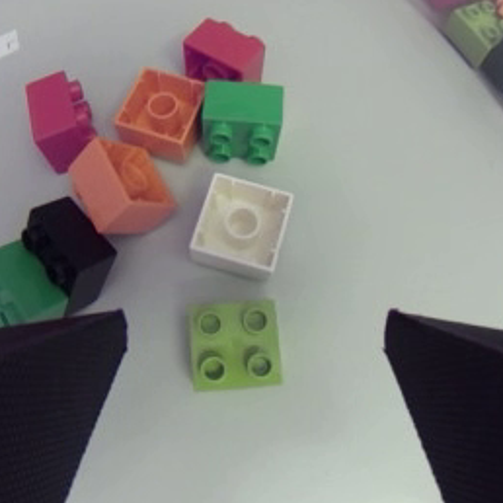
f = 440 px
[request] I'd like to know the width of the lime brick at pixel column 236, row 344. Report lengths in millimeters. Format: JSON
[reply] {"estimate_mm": 31}
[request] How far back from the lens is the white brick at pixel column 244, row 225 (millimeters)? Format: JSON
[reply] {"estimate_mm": 171}
